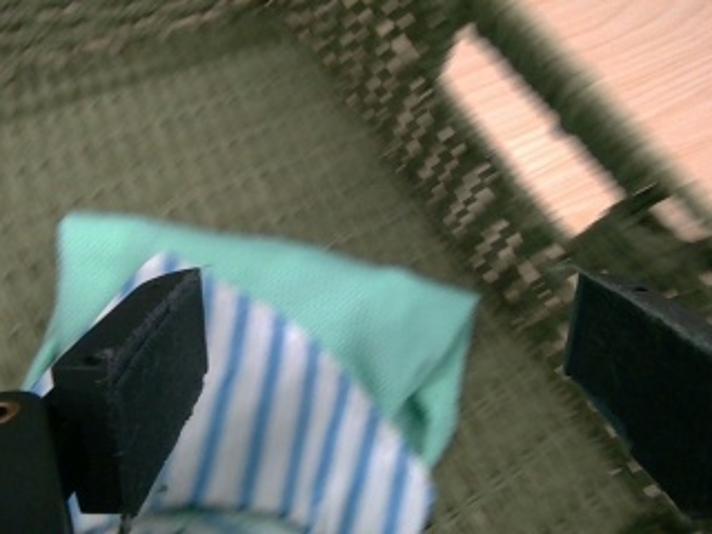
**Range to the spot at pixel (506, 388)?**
Close to 21.7 centimeters.

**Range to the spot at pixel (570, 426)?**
Close to 21.3 centimeters.

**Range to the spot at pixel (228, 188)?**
Close to 23.8 centimeters.

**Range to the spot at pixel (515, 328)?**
Close to 22.8 centimeters.

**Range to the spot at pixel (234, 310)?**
Close to 18.6 centimeters.

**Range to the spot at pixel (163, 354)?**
Close to 7.8 centimeters.

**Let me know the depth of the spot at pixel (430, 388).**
Estimated at 20.2 centimeters.

